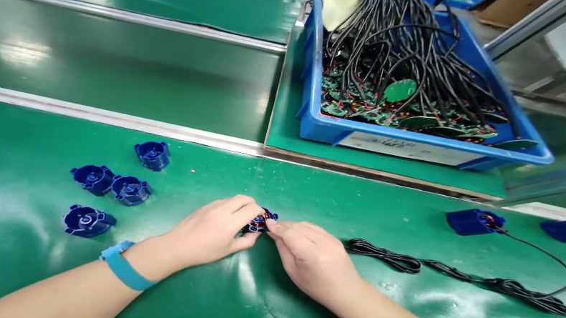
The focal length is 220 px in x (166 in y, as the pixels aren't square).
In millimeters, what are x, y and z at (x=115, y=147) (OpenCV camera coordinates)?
(-290, -33, 341)

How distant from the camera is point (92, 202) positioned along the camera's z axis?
273 mm

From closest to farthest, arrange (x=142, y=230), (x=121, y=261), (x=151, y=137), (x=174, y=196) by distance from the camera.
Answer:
(x=121, y=261) < (x=142, y=230) < (x=174, y=196) < (x=151, y=137)

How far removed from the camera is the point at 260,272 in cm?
28.8

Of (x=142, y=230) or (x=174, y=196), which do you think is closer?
(x=142, y=230)

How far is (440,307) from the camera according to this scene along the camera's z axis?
1.212 ft

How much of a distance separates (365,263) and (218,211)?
254 millimetres

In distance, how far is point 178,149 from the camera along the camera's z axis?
37.6cm

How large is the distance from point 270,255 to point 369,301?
12.3 cm

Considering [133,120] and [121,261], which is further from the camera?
[133,120]

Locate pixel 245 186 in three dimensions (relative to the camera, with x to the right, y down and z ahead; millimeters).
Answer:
(-64, 60, 377)

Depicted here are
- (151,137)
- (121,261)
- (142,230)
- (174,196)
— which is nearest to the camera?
(121,261)

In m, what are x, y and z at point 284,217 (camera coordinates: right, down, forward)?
(0.002, 0.124, 0.365)

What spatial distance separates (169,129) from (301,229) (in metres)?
0.33

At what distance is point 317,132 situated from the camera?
0.40 metres

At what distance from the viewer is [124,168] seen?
0.32 m

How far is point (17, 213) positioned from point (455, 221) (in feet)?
2.36

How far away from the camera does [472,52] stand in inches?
25.14

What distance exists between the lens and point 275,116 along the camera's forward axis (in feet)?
1.49

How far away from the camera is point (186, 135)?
1.322ft

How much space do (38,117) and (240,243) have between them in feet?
1.51

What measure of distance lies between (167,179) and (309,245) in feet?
0.81
